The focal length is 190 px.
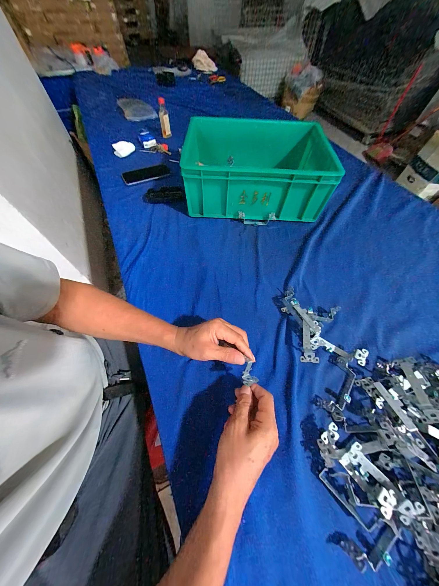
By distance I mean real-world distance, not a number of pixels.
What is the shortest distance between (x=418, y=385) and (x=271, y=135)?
76.1 cm

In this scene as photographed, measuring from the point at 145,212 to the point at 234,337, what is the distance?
0.482m

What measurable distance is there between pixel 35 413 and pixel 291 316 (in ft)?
1.408

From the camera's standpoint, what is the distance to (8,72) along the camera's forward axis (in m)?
0.768

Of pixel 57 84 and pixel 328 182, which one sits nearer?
pixel 328 182

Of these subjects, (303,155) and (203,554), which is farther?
(303,155)

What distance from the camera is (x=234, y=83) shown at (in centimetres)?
115.1

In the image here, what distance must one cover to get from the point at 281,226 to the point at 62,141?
142.5cm

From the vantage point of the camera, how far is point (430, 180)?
4.829 feet

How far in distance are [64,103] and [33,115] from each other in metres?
0.348

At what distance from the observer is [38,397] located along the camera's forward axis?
23.2cm

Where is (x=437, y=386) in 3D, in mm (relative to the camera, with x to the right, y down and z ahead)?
(377, 161, 327)

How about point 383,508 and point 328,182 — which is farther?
point 328,182

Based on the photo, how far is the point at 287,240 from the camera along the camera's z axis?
0.531 m

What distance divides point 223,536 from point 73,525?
25.2cm

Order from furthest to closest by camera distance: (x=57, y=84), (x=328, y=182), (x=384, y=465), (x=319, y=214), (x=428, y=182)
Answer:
(x=428, y=182), (x=57, y=84), (x=319, y=214), (x=328, y=182), (x=384, y=465)

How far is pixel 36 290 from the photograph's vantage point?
0.855 ft

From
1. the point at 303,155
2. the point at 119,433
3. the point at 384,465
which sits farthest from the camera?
the point at 303,155

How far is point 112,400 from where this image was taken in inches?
14.77

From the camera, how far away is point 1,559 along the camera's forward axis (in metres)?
0.170

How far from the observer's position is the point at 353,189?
65.8 cm

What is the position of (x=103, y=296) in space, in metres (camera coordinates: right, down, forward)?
(-0.205, 0.005, 0.336)

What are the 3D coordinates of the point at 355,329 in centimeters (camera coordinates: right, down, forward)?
(28.9, 7.8, 40.2)
